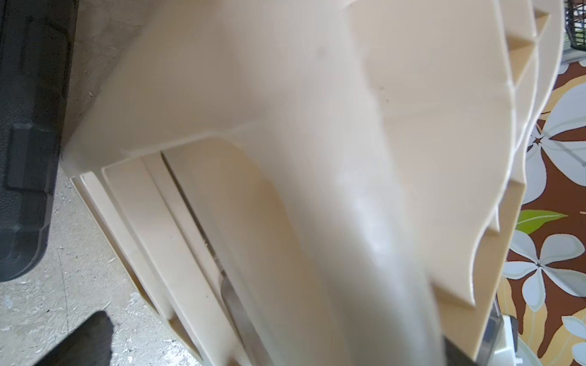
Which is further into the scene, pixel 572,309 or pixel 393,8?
Pixel 572,309.

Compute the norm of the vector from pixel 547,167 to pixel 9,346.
33.9 inches.

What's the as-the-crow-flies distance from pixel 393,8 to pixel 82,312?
12.1 inches.

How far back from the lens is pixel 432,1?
3.5 inches.

